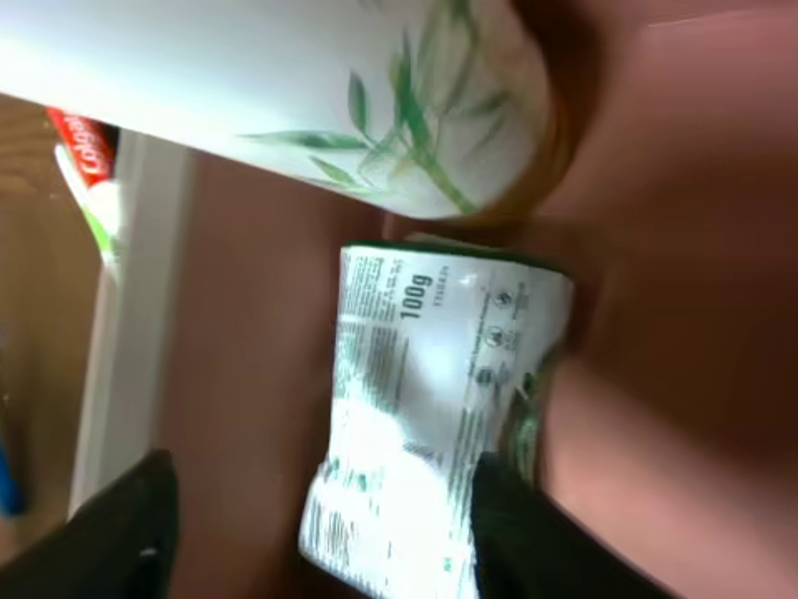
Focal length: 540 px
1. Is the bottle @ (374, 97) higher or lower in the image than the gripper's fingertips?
higher
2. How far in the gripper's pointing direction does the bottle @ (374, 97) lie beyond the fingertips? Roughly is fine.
0.01 meters
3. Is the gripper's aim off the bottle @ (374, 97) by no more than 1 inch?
no
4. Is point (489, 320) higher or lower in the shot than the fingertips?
higher
